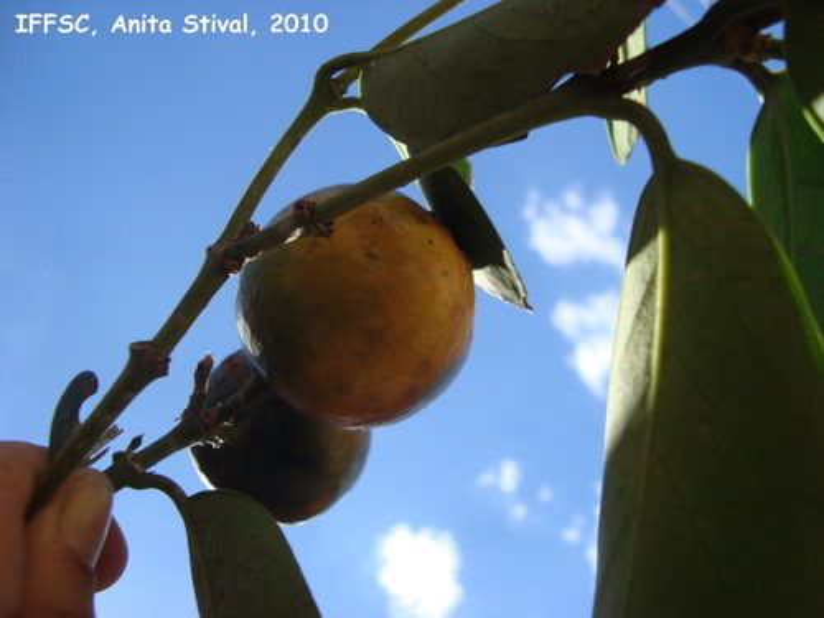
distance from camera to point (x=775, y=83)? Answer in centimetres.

15.1 cm.

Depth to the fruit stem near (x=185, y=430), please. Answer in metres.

0.162 m.

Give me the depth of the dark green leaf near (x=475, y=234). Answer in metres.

0.168 m.

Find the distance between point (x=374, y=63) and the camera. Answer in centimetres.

15.7 cm.

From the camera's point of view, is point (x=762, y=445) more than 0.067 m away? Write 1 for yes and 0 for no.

1

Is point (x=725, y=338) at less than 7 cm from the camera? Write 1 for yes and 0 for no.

0

